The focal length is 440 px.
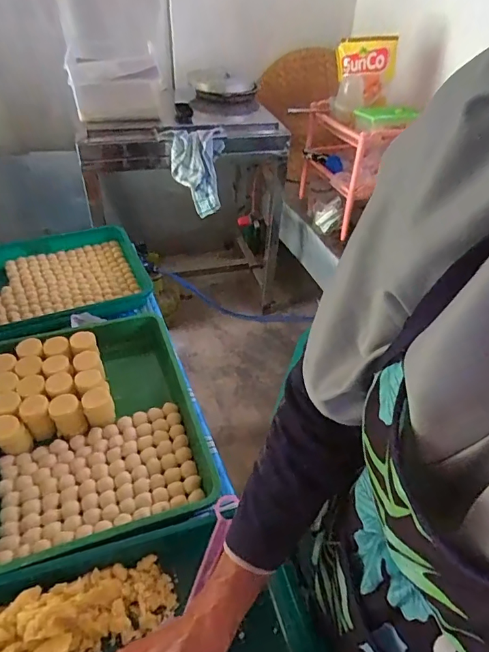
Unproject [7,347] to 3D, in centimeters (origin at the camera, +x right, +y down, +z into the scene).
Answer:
(-36.5, 3.3, 67.8)

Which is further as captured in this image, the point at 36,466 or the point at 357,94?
the point at 357,94

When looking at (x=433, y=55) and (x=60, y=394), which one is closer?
(x=60, y=394)

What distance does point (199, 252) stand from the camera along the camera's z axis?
2.012 metres

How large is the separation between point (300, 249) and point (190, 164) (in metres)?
0.668

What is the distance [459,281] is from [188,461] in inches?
17.19

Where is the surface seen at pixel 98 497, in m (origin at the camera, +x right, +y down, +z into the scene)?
(-0.174, 0.204, 0.524)

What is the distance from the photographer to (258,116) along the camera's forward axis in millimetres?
1586

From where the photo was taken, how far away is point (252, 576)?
14.19 inches

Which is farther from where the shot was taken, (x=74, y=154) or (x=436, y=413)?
(x=74, y=154)

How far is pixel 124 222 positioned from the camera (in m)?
1.727

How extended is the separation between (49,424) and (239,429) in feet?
3.161

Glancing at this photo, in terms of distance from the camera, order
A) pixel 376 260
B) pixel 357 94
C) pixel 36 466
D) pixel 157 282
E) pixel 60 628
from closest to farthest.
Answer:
pixel 376 260 < pixel 60 628 < pixel 36 466 < pixel 357 94 < pixel 157 282

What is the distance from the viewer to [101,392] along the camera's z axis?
23.54 inches

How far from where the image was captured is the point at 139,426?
601 mm

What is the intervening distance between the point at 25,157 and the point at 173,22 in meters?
0.747

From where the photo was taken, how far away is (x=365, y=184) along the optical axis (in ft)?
4.843

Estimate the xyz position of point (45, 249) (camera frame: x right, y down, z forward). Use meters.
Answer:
(-0.406, -0.157, 0.901)

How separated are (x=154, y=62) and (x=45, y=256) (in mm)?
785

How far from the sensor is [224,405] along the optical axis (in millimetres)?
1538

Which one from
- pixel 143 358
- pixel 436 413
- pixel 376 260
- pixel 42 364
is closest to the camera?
pixel 436 413

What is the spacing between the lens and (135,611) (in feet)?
1.455

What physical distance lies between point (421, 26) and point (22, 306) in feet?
4.900
